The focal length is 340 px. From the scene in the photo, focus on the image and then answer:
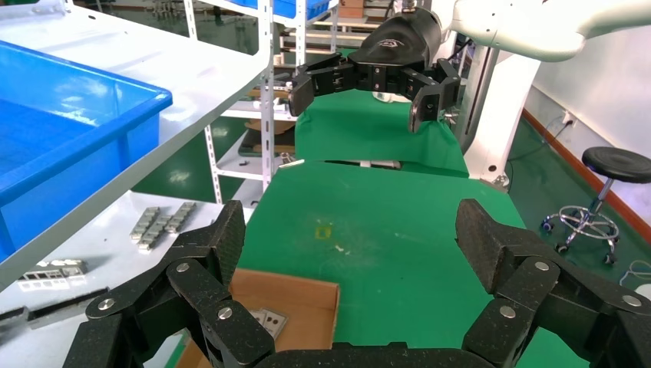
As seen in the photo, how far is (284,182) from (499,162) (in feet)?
4.989

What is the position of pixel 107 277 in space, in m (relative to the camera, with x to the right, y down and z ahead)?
(-0.467, 0.191, 0.708)

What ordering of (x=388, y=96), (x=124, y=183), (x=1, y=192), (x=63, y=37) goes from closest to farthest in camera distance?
(x=1, y=192), (x=124, y=183), (x=63, y=37), (x=388, y=96)

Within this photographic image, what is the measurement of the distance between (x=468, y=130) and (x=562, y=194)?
43.43 inches

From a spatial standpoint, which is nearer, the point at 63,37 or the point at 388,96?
the point at 63,37

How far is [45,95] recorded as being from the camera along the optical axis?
40.1 cm

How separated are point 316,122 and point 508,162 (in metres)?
2.052

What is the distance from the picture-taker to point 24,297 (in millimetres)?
664

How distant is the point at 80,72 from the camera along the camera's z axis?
38.2 centimetres

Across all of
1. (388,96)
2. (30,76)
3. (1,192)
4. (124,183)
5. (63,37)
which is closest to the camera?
(1,192)

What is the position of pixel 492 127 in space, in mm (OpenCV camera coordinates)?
(900, -329, 1804)

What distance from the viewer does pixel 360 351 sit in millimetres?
73

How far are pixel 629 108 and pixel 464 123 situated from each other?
1278 millimetres

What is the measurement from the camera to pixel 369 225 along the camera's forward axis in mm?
712

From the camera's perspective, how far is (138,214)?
0.885 metres

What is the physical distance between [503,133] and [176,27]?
435.4cm

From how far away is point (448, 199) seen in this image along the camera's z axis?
2.648 feet

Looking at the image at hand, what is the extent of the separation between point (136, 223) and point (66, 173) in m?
0.651

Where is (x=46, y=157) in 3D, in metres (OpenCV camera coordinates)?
(-0.211, -0.023, 0.249)

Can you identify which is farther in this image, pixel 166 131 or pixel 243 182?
pixel 243 182

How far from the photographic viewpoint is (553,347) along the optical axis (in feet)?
1.637

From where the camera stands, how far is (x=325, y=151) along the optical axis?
4.630 ft

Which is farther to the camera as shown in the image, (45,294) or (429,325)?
(45,294)
